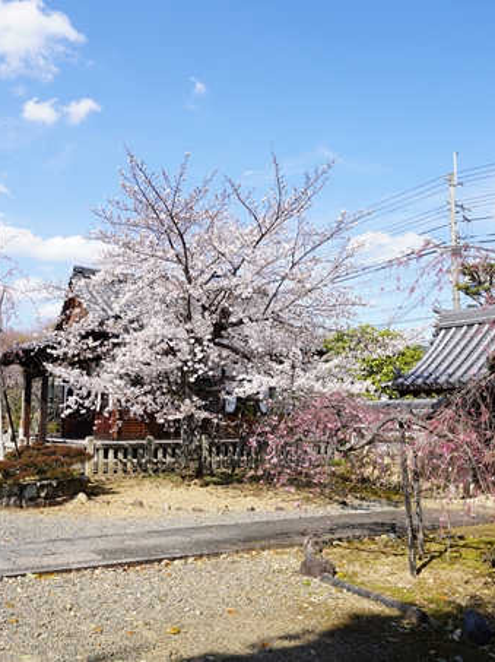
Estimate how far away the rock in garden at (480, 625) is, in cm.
505.3
